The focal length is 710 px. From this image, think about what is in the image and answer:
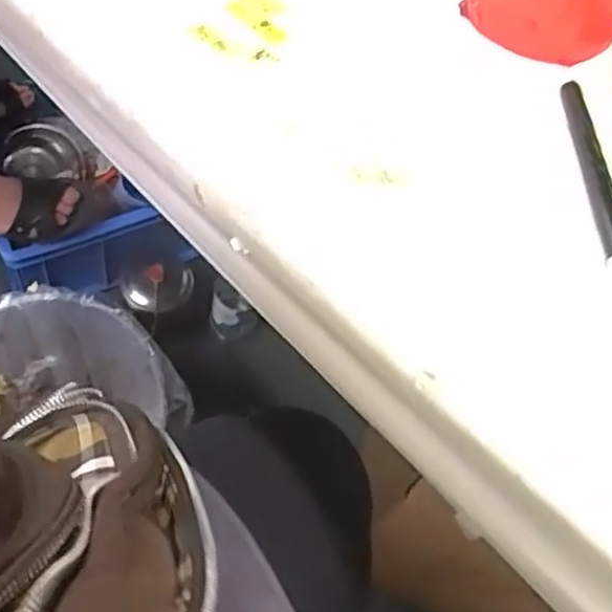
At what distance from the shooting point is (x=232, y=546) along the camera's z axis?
43.1cm

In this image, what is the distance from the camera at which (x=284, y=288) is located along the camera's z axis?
34.8 cm

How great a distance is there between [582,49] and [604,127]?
6.9 centimetres

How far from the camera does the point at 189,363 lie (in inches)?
44.46

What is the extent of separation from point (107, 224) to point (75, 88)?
0.620 metres

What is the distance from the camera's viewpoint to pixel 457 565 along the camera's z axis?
2.668 feet

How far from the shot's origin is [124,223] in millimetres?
1019

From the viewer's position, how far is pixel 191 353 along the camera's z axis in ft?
3.694

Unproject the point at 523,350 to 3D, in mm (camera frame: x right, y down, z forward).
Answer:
(80, 14, 315)

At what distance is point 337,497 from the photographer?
0.531 m

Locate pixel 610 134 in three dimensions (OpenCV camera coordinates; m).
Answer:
(0.142, -0.087, 0.382)

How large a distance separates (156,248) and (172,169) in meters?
0.843

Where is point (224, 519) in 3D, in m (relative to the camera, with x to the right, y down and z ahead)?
(-0.052, 0.121, 0.436)

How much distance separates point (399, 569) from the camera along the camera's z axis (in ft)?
2.823

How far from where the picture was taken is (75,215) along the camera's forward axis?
0.946 metres

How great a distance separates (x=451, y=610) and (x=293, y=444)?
0.500m
